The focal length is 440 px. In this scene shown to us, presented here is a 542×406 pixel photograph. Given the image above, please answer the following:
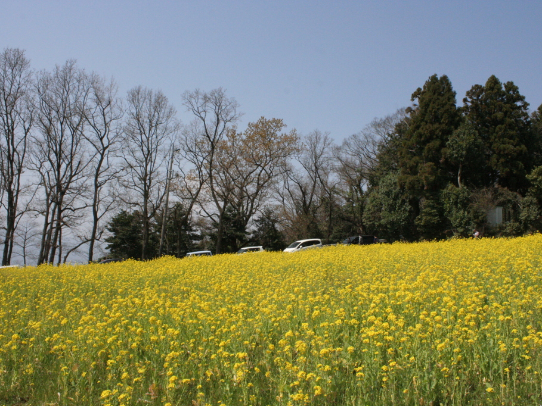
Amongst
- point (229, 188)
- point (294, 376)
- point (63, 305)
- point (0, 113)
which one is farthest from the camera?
point (229, 188)

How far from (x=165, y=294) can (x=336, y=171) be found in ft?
117

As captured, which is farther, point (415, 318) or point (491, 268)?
point (491, 268)

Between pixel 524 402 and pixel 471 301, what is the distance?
1.56 meters

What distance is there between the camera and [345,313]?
542 centimetres

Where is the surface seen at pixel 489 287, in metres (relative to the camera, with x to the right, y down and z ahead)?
(3.38, 1.30, 6.68)

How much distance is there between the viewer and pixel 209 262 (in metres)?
15.6

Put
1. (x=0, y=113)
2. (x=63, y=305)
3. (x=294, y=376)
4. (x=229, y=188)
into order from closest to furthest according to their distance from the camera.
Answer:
1. (x=294, y=376)
2. (x=63, y=305)
3. (x=0, y=113)
4. (x=229, y=188)

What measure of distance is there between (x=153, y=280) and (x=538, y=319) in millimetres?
8626

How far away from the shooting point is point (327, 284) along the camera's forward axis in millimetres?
8416

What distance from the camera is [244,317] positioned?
572cm

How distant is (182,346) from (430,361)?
2652mm

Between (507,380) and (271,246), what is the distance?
35.9 metres

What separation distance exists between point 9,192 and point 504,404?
100 feet

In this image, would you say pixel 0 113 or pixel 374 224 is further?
pixel 374 224

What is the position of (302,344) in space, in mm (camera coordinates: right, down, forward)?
(289, 1320, 4051)

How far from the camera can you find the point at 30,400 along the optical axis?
167 inches

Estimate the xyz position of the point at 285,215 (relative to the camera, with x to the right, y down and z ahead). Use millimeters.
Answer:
(1366, 1173, 39767)

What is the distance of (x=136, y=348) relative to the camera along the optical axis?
4.78 metres

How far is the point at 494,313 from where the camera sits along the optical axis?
496 centimetres

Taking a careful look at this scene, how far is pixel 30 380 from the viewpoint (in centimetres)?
453

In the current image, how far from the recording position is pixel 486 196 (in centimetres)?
2779

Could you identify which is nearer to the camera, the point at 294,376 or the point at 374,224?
the point at 294,376
